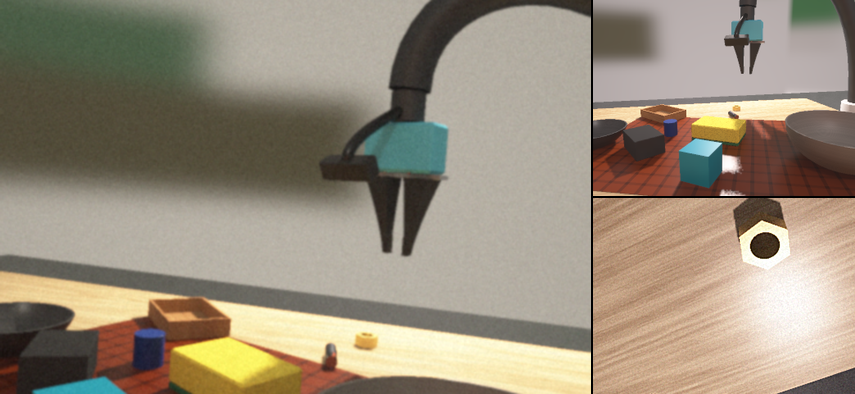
Find the distance between the nut at [769, 252] and the camera. Tell me briefly.
Maybe 227 millimeters.
Pick the nearer of pixel [640, 202] and pixel [684, 302]. Tell me briefly.
That would be pixel [640, 202].
By how much does the camera's distance to pixel [827, 390] exceed its distance to pixel [660, 227]? Tell me briefly.
Around 1232 millimeters, I think.
hey which is further back, pixel [691, 358] or pixel [624, 264]
Tell me briefly.
My answer is pixel [691, 358].
Compute the depth of pixel [688, 369] in camera coordinates. Tell me briefly.
The camera is 284 millimeters from pixel [688, 369].
I'd like to know the distance between the nut at [769, 252] and pixel [684, 302]. Tell me briefly.
approx 64 millimeters
Let me check the distance from pixel [827, 390] to pixel [688, 369]. Tell me briefly.
Roughly 1268 millimeters in a straight line.
